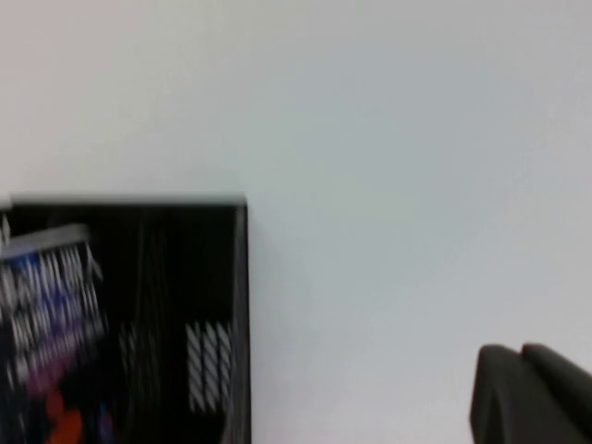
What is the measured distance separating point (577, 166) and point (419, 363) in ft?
0.838

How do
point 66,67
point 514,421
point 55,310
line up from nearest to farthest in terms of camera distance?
point 514,421
point 55,310
point 66,67

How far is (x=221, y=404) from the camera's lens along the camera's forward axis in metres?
0.620

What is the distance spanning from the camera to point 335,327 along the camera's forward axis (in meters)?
0.603

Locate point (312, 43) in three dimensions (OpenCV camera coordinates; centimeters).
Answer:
(1.8, -18.7, 54.9)

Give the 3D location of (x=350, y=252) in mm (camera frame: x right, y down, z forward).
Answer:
(59, 18, 587)

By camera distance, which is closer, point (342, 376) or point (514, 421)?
point (514, 421)

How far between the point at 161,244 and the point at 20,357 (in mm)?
175

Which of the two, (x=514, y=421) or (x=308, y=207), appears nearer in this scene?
(x=514, y=421)

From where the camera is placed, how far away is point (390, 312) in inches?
23.45

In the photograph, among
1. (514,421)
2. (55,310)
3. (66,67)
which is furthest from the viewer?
(66,67)

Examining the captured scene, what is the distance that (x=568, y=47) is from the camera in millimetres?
533

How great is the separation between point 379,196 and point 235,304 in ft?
0.608

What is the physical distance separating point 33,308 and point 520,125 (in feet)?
1.531

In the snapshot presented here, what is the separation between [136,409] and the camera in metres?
0.517

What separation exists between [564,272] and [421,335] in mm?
157

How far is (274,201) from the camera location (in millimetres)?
582

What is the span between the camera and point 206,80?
1.845ft

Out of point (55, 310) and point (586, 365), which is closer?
point (55, 310)

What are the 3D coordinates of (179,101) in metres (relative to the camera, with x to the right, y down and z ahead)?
(-0.115, -0.135, 0.568)

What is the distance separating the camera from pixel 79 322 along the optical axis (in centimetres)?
50.0

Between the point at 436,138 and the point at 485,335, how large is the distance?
8.36 inches

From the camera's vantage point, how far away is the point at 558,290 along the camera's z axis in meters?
0.578
